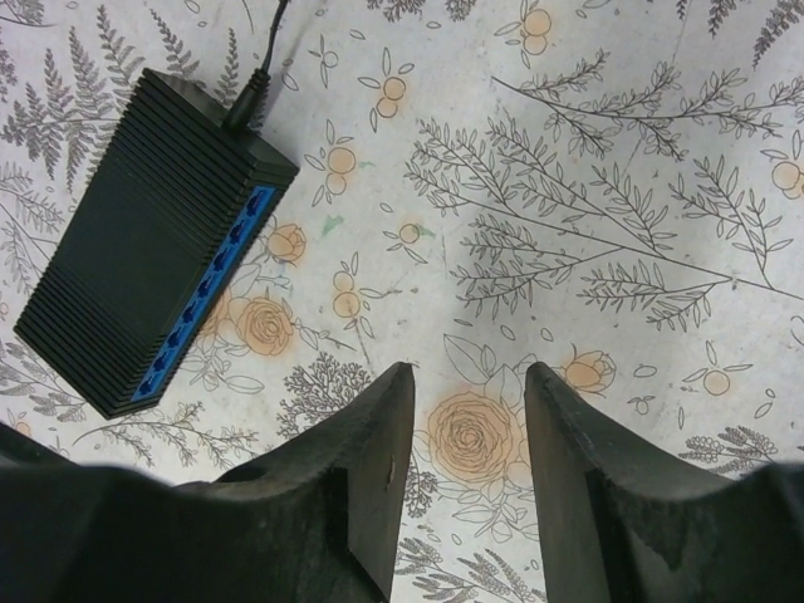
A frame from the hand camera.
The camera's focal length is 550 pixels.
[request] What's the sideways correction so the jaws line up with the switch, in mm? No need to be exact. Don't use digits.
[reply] Left one hundred thirty-five millimetres
